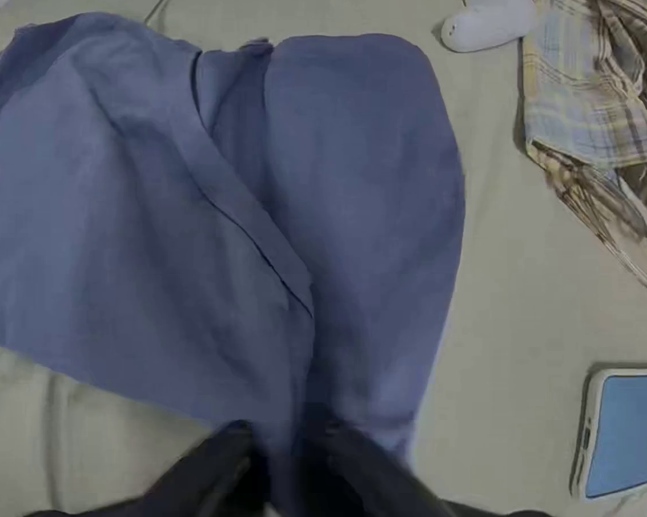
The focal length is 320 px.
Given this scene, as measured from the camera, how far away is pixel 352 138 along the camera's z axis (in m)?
0.16

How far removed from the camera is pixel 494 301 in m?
0.14

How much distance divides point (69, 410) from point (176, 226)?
0.11 m

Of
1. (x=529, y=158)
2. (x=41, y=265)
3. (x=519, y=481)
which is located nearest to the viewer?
(x=519, y=481)

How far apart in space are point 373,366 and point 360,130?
0.382 feet

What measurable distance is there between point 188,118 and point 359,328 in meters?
0.15

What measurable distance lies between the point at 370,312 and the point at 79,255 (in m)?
0.15

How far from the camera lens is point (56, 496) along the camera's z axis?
0.342ft

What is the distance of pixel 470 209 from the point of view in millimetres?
155

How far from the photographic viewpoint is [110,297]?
0.435 feet

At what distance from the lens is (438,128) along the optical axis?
0.17 meters

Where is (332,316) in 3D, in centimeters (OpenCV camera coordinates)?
(0.4, 2.5, 13.7)

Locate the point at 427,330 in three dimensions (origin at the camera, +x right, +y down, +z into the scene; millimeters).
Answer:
(46, 31, 136)

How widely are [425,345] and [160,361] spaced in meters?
0.12

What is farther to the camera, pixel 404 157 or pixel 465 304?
pixel 404 157

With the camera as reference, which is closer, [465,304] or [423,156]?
[465,304]

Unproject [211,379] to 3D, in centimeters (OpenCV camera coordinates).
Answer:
(-4.7, 5.2, 12.6)

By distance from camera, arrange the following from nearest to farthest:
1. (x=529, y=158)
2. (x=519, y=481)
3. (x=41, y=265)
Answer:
1. (x=519, y=481)
2. (x=41, y=265)
3. (x=529, y=158)

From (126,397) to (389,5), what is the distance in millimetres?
329

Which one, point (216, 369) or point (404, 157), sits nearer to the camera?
point (216, 369)

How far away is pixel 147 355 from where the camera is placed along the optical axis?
5.00 inches

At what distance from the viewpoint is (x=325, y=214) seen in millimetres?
149

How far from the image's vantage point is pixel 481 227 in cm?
15.2
